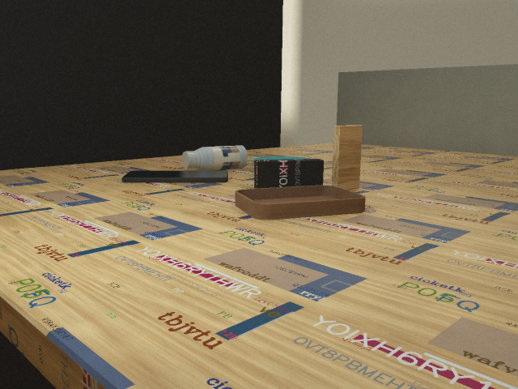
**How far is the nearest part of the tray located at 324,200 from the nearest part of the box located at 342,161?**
5.1 cm.

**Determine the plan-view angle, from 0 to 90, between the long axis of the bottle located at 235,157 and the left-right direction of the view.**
32 deg.

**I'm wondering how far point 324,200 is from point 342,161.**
16.0 cm.

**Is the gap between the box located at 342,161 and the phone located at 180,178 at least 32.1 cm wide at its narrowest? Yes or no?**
No.

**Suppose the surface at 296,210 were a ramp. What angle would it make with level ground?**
90 deg.

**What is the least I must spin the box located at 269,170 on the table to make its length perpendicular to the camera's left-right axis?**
76 deg.

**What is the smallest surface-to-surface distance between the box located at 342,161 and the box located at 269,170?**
1.6 cm.

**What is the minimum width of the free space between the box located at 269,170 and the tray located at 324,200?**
4.1 cm.

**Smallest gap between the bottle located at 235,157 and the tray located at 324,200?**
25.9 cm.

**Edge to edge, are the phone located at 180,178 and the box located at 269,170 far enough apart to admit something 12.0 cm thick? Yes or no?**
No.

